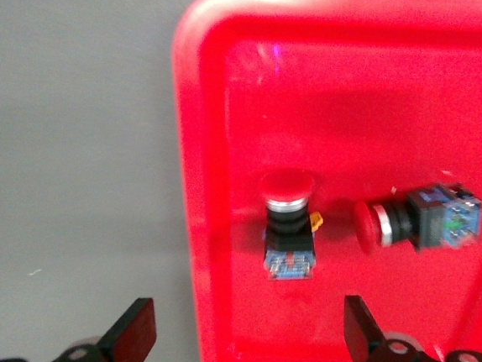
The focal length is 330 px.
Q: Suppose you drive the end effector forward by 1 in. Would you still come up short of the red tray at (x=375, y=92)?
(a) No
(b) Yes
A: (b)
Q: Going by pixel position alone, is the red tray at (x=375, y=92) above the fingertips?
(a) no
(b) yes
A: (b)
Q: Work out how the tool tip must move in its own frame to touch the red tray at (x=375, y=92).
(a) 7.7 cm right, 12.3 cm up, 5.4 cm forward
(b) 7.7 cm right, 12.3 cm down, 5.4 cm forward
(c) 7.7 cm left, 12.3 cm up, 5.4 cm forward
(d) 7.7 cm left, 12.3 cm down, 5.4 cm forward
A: (a)
